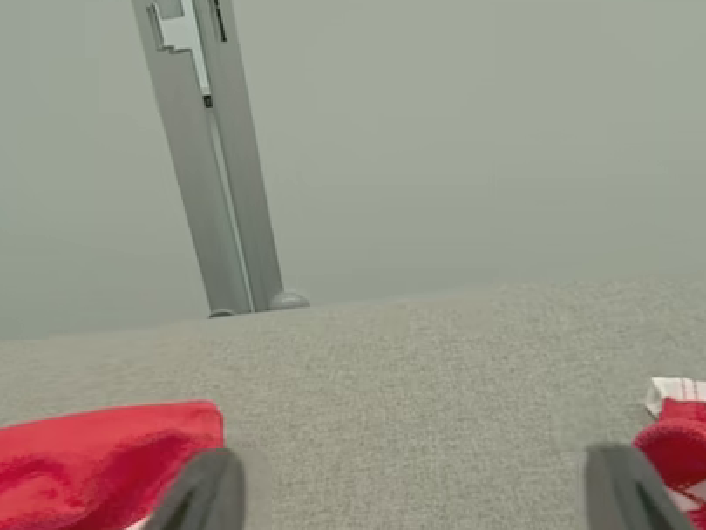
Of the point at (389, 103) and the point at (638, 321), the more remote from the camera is the point at (389, 103).
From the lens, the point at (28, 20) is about seventy-three centimetres away.
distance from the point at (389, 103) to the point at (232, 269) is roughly twenty-one centimetres
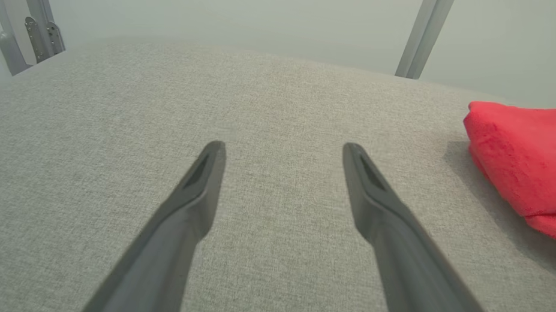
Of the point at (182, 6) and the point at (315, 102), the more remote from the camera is the point at (182, 6).
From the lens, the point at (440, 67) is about seventy-six centimetres away.
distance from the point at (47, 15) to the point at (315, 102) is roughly eighty-nine centimetres
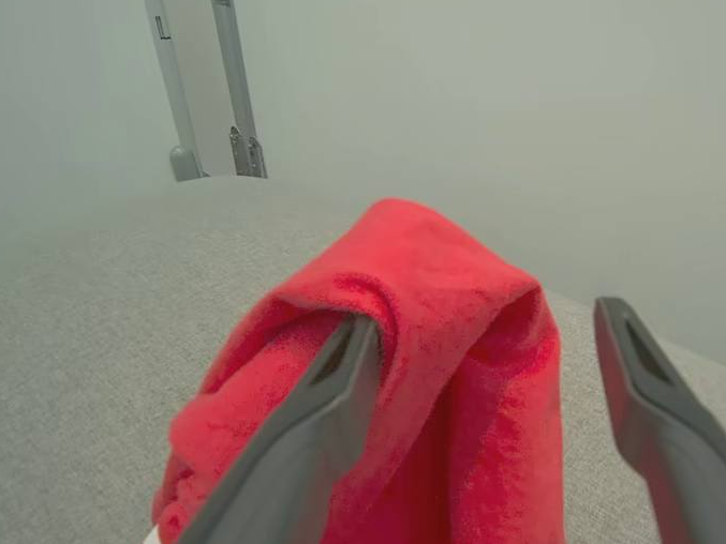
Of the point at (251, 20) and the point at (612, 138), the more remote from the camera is the point at (251, 20).
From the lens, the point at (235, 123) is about one hundred ten centimetres away.
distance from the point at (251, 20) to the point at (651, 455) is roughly one hundred three centimetres
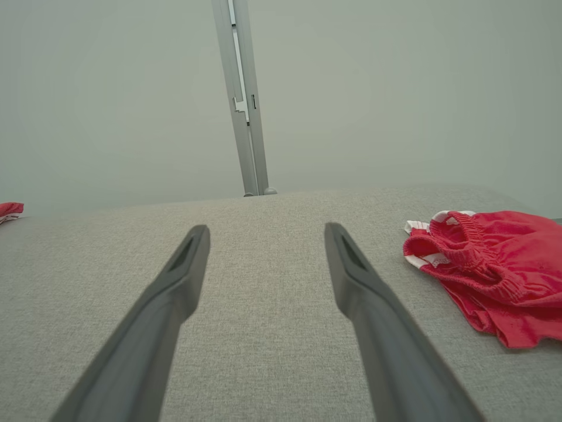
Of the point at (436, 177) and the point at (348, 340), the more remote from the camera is the point at (436, 177).
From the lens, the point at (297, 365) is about twenty-two centimetres away.
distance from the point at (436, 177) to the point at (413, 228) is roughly fifty-six centimetres
